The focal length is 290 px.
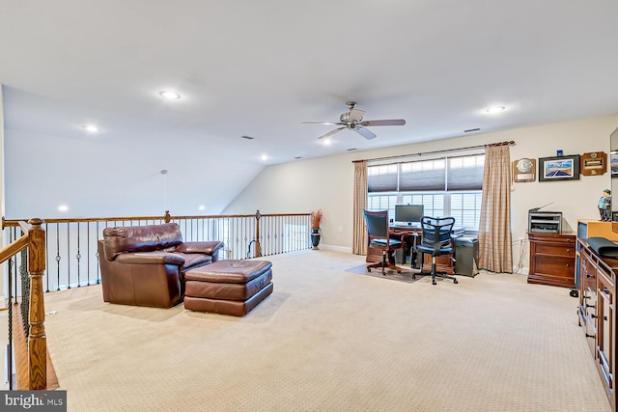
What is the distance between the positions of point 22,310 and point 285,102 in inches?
133

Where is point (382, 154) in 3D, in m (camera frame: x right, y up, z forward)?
(1.66, 1.15, 6.44)

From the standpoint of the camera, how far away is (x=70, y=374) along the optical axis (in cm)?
192

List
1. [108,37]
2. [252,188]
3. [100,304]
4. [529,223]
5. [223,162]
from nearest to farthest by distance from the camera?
1. [108,37]
2. [100,304]
3. [529,223]
4. [223,162]
5. [252,188]

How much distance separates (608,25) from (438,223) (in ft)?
9.15

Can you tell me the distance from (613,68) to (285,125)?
3807 mm

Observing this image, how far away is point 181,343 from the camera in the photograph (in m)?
2.38

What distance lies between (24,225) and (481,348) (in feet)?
12.5

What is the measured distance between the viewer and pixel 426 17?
6.53 ft

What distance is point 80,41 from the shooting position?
7.41 ft

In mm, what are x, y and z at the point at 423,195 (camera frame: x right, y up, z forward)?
(2379, 221, 5945)

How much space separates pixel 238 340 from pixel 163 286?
1.23m

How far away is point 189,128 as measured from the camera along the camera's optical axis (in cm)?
493

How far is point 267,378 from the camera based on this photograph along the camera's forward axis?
1905mm

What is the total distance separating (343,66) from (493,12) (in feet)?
3.92

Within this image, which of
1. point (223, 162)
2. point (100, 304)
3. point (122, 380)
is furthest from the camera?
point (223, 162)

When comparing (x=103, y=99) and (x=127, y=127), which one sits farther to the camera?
(x=127, y=127)

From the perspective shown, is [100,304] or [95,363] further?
[100,304]

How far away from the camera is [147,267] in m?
3.12

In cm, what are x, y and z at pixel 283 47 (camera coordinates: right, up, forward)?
(-21, 132, 238)

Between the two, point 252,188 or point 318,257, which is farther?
point 252,188

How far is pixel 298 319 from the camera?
2887 mm

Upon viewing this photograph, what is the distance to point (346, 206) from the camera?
278 inches
